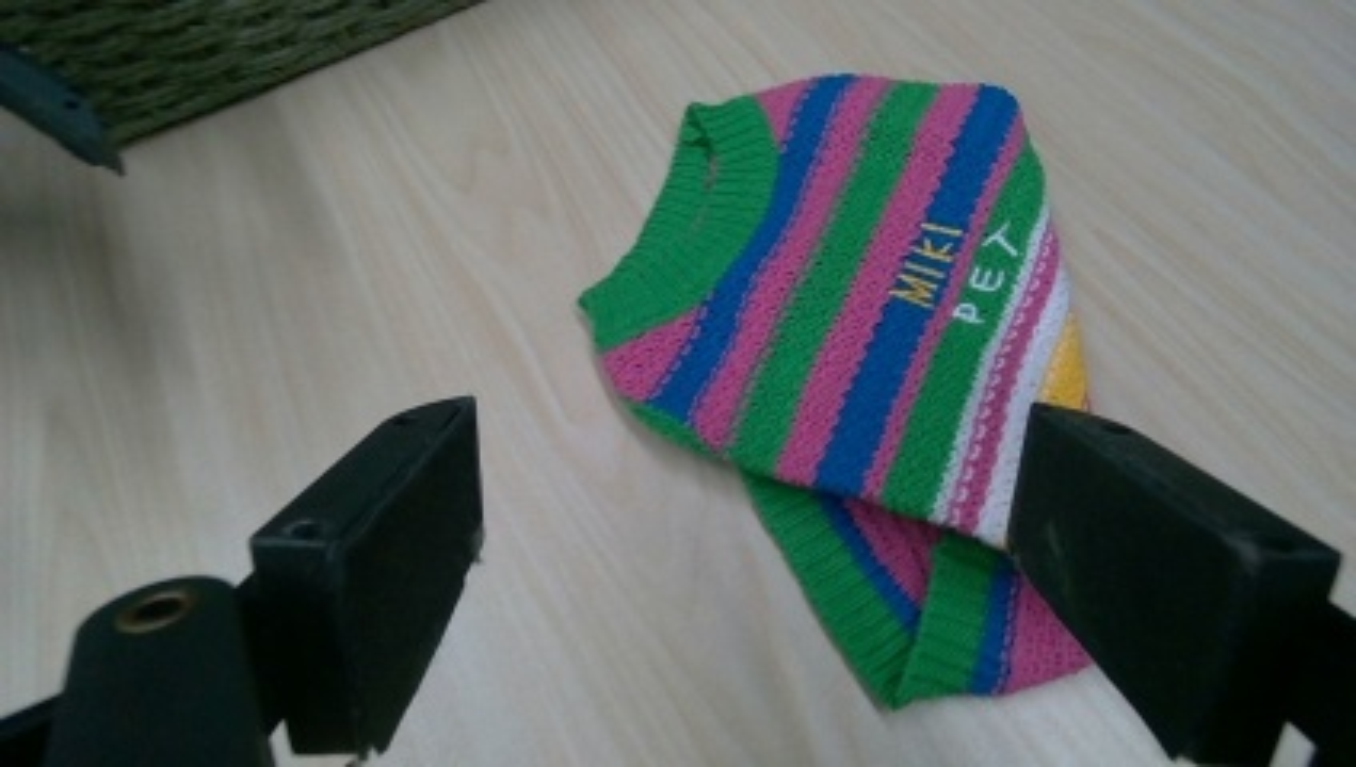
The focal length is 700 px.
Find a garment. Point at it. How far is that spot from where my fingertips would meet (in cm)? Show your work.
Where the fingertips would meet: pixel (732, 423), depth ~ 11.2 cm
Garment: pixel (836, 333), depth ~ 22.0 cm
Ahead = object depth - fingertip depth = 22.0 - 11.2 = 10.8 cm
Right of the fingertips ~ 4.2 cm
Down from the fingertips ~ -2.2 cm
Total distance = sqrt(ahead**2 + right**2 + down**2) = sqrt(10.8**2 + 4.2**2 + (-2.2)**2) = 11.8 cm
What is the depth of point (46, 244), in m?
0.29
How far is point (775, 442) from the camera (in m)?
0.20
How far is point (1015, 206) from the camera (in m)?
0.22
